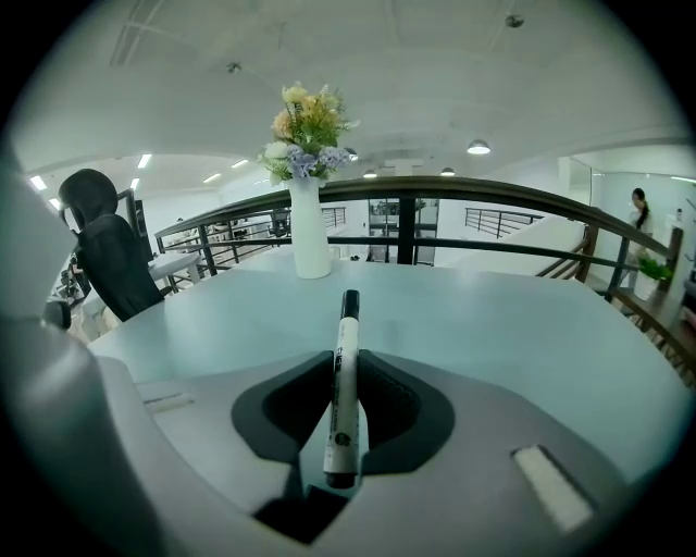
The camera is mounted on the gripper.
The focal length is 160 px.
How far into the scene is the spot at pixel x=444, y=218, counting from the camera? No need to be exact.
The camera is 549 centimetres from the spot at pixel x=444, y=218.
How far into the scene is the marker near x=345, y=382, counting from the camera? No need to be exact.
The camera is 10 centimetres from the marker near x=345, y=382.
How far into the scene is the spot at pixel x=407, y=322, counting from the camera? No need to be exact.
The camera is 24 centimetres from the spot at pixel x=407, y=322.
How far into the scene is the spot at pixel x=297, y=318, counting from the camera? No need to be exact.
The camera is 26 centimetres from the spot at pixel x=297, y=318.
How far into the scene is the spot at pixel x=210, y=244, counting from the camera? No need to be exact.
The camera is 105 centimetres from the spot at pixel x=210, y=244.
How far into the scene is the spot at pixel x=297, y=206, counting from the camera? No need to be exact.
The camera is 36 centimetres from the spot at pixel x=297, y=206.
